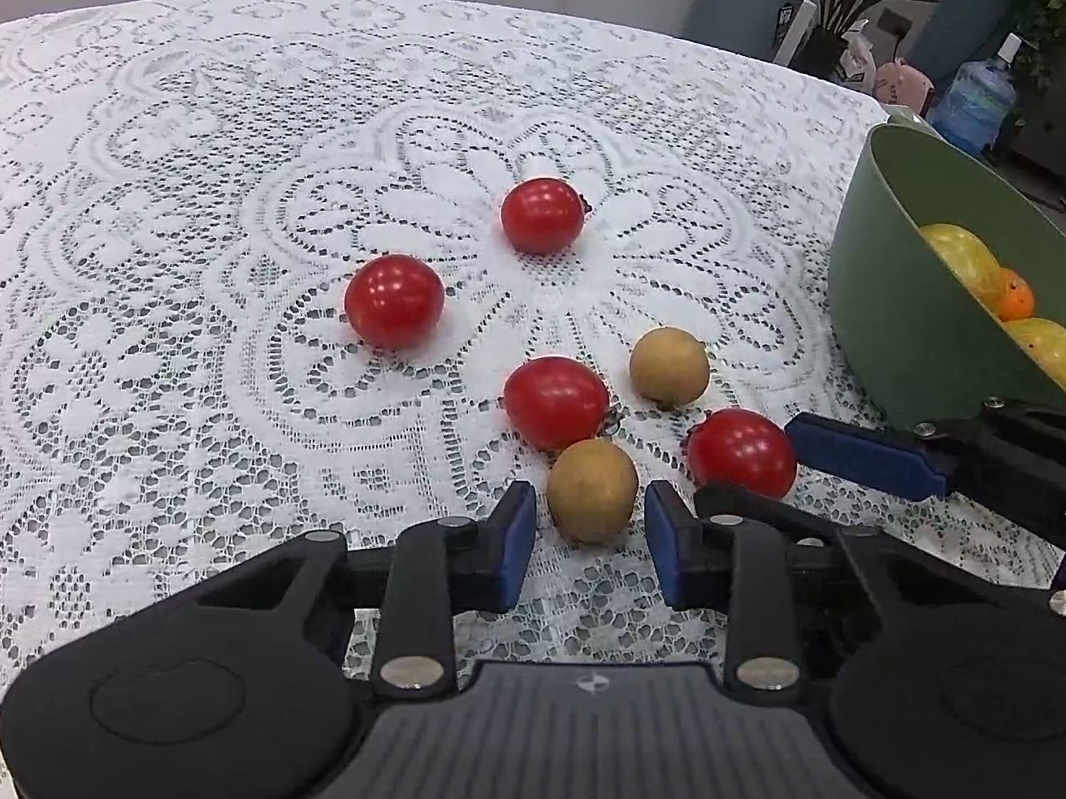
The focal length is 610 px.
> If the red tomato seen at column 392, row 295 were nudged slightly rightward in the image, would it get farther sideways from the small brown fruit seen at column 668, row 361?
No.
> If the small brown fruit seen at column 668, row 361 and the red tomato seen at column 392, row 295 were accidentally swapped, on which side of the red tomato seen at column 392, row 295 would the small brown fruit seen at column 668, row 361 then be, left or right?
Left.
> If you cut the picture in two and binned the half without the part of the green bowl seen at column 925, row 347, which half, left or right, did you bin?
Left.
